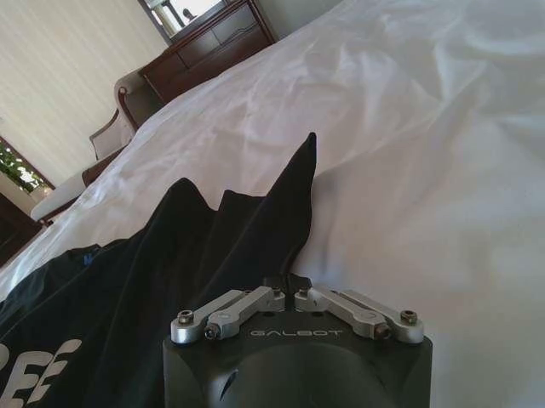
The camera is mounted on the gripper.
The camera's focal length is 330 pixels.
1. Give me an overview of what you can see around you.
I'm over a bed with a rumpled white cover, and my gripper is at a dark garment with pale lettering on it. Behind the bed there are an upholstered chair and a dark wooden piece of furniture against a light wall. The view is tilted, so the room looks slanted.
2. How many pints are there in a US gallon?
There are eight pints in a US gallon.
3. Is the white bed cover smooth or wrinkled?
Wrinkled
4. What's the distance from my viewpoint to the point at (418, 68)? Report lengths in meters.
0.40 m.
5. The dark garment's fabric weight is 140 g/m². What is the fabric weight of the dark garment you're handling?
140 g/m²
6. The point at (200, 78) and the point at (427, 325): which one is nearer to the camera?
The point at (427, 325).
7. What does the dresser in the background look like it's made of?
It looks like it's made of dark, reddish-brown wood.
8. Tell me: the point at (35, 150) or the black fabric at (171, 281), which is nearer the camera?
The black fabric at (171, 281).
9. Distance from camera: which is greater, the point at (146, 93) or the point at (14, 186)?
The point at (14, 186).
